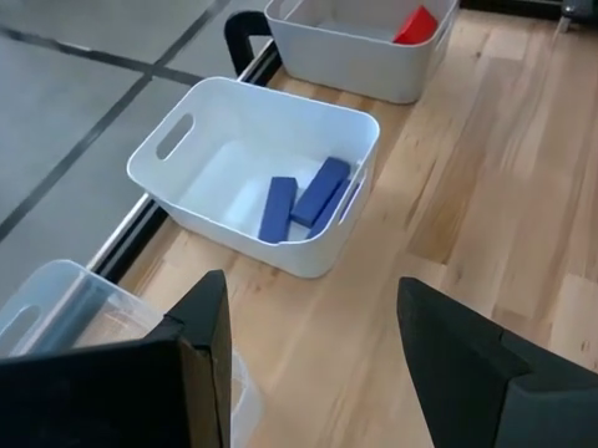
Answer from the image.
* **measured depth of the spot at x=214, y=140:** 0.442 meters.
* **farther from viewpoint the spot at x=355, y=296 vs the spot at x=379, y=80:** The spot at x=379, y=80.
* **less depth (the spot at x=479, y=357 vs the spot at x=353, y=303):** The spot at x=479, y=357.
* **camera range to the spot at x=277, y=210:** 0.382 meters.
* **the spot at x=132, y=37 z-depth:** 2.324 meters.
